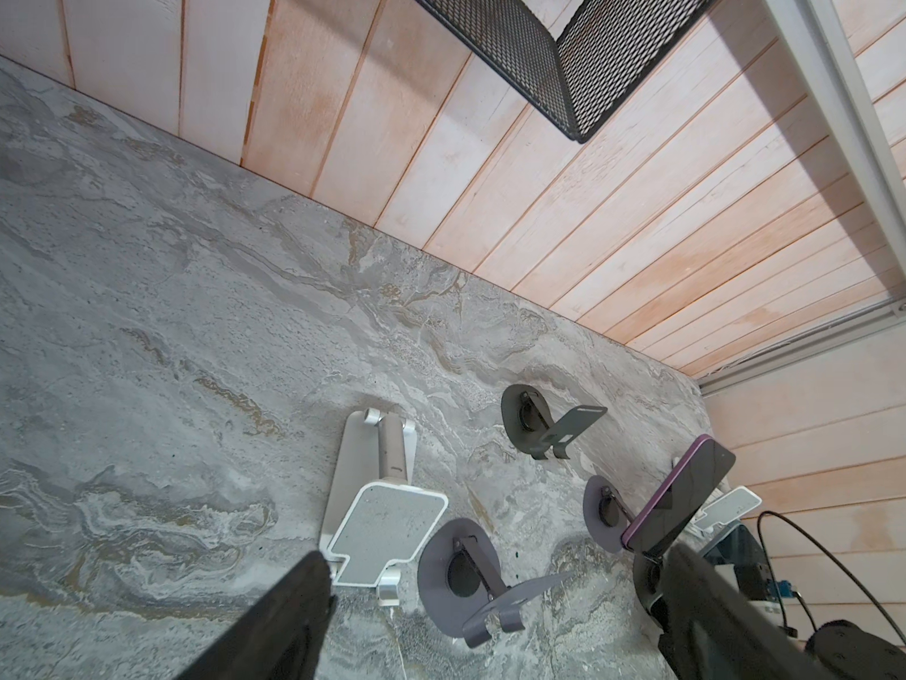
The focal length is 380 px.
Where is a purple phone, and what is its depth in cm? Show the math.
Pixel: (698, 473)
Edge pixels: (636, 552), (720, 444)
Size in pixels = √((720 - 636)² + (552 - 444)²) = 137 px
Actual size ≈ 14.5 cm
Distance = focal length × actual size / size in pixels = 380 × 14.5 / 137 = 40.2 cm
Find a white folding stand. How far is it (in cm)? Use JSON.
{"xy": [381, 518], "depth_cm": 26.2}
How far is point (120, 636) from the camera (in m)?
0.21
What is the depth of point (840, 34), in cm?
28.2
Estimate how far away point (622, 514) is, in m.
0.51
